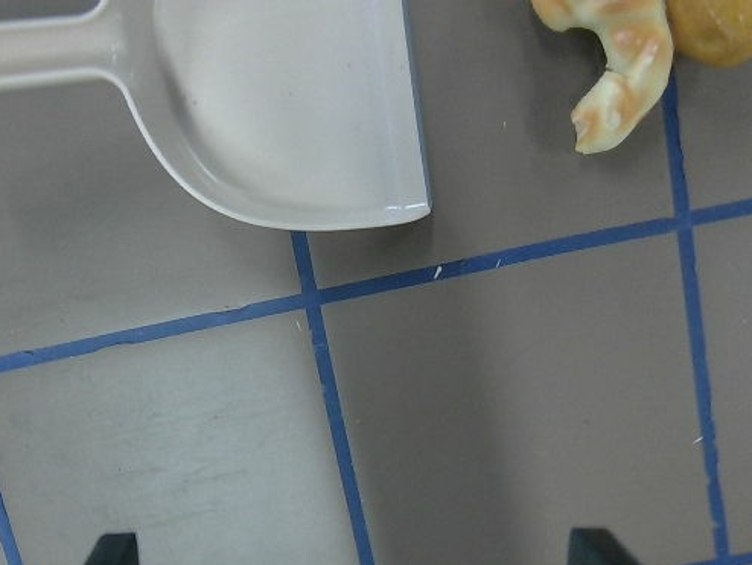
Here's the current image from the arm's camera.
Along where the gripper points, the separation between its tips and the beige plastic dustpan seen at (274, 105) is 31 cm.
Relative to the gripper, the beige plastic dustpan seen at (274, 105) is on the left.
Viewed through the wrist-mounted camera, the beige plastic dustpan seen at (274, 105) is displaced vertically from the gripper's boresight by 13 cm up.
